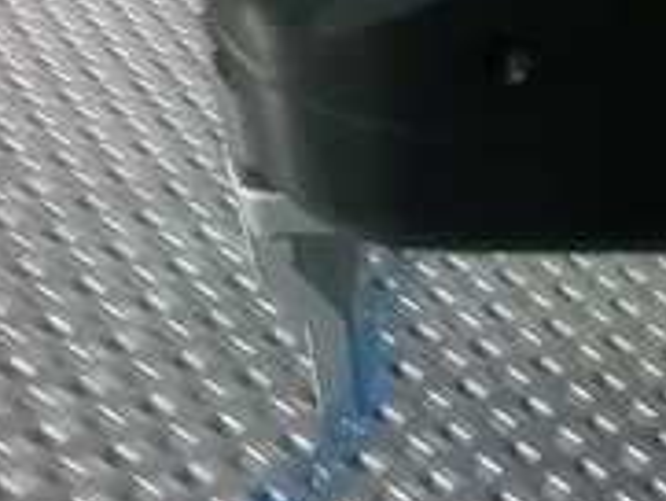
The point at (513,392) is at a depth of 12.9 in.
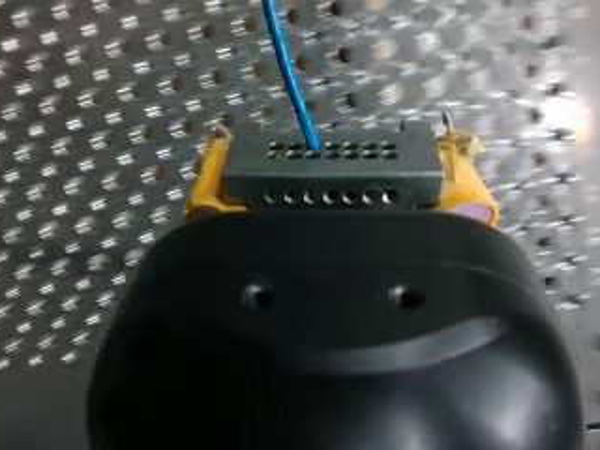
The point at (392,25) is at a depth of 9.8 in.
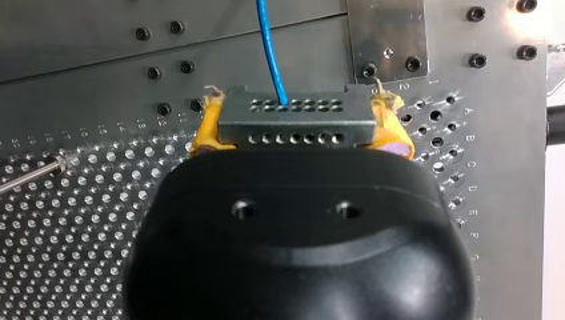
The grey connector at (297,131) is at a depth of 4.7 in.
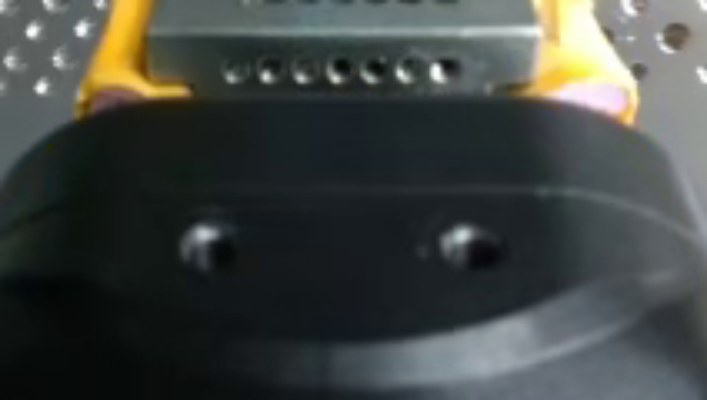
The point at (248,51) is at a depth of 4.7 in.
